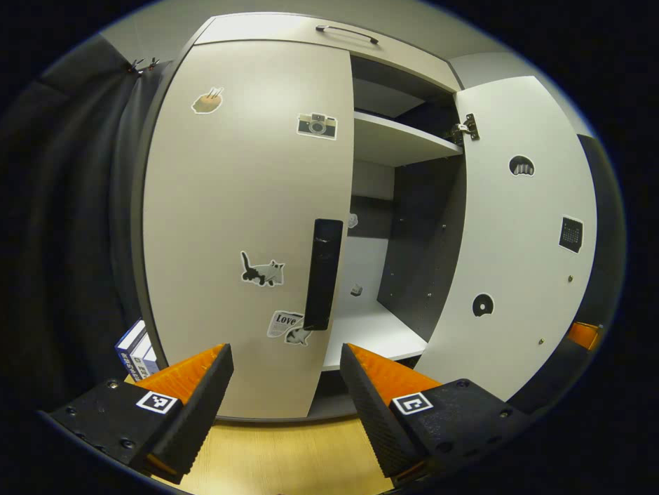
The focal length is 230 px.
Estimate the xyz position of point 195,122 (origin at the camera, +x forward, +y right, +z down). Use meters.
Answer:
(0.189, -0.147, -0.170)

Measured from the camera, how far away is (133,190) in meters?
0.18

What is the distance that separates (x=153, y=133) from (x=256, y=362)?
0.38 m

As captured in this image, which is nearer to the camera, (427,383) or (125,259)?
(427,383)

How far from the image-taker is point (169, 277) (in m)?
0.21

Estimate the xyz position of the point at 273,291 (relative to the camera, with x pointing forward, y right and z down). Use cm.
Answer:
(25.5, -6.5, 5.9)

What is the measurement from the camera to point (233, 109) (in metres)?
0.20

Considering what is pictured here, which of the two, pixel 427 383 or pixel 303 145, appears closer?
pixel 427 383

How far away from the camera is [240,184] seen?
0.721 ft

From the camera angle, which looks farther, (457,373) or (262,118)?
(457,373)

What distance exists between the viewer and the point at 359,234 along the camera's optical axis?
0.59 m

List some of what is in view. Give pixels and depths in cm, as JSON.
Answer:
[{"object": "handle", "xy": [323, 274], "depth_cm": 23.1}]

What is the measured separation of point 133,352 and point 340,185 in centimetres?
54.8

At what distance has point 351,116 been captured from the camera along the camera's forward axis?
0.789 ft

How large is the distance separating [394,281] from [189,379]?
1.828 ft

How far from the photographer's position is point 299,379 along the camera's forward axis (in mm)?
306

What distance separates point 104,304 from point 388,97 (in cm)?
105.9

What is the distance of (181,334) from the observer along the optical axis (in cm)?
23.2
